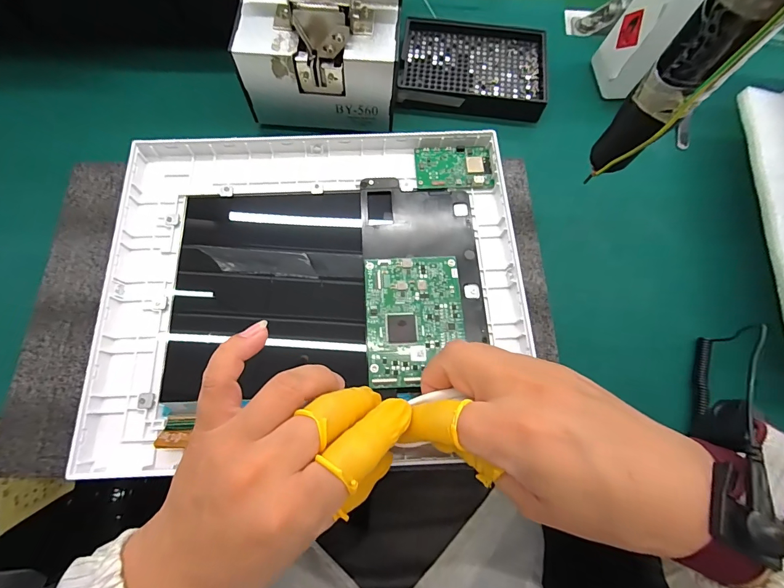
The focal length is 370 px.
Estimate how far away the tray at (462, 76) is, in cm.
35.4
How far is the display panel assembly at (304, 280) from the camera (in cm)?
28.0
